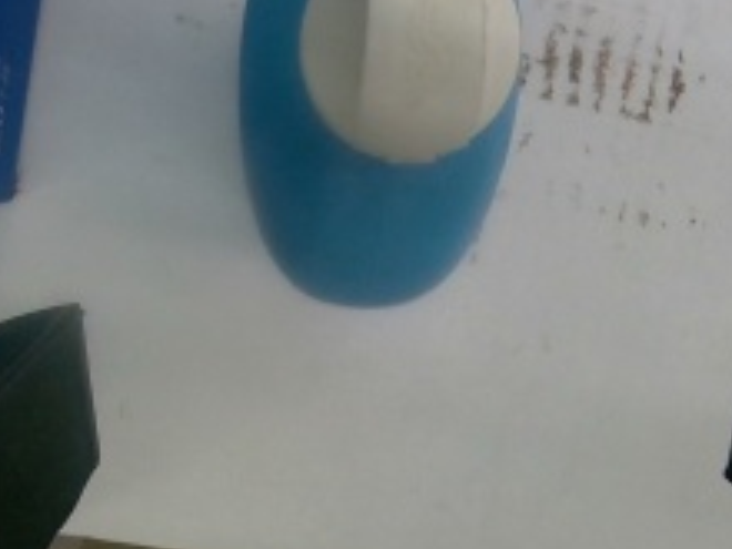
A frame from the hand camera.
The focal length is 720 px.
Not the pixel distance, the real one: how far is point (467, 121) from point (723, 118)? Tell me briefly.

Around 0.250 m.

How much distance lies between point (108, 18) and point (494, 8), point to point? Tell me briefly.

I'd say 0.217 m.

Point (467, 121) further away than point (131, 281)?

no

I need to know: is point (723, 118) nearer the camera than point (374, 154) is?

no

